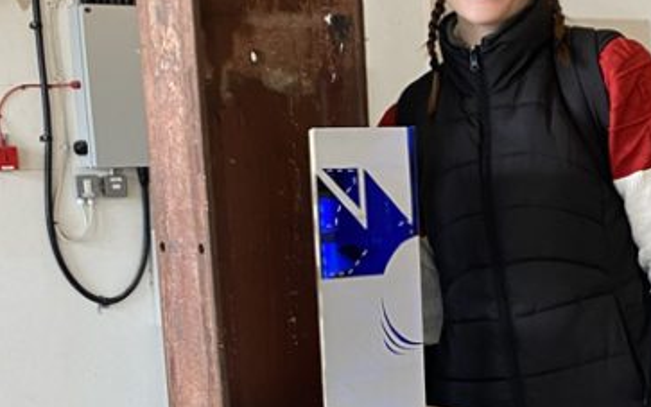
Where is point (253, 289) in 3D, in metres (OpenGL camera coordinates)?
(-0.07, -0.09, -1.07)

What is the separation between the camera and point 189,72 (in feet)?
3.38

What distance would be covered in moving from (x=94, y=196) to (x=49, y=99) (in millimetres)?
324

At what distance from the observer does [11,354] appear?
3226 mm

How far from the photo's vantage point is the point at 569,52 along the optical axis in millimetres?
1167

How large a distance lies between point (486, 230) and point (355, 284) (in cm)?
23

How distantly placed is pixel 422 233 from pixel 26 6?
7.48 ft

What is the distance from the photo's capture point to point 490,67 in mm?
1171

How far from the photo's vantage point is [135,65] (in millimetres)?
3185

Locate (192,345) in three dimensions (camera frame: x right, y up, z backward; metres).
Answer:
(-0.14, -0.15, -1.10)

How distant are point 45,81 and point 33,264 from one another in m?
0.55

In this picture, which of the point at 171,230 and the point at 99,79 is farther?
the point at 99,79

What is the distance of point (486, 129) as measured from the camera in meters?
1.17

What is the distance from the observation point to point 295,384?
110cm

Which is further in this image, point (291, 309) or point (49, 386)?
point (49, 386)

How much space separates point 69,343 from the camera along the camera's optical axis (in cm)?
329

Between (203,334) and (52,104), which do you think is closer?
(203,334)

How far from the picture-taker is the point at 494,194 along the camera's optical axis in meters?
1.15

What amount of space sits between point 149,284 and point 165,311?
224cm

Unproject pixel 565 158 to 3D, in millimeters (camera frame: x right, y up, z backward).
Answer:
(273, 50, -1126)

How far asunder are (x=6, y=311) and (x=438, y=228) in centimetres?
231
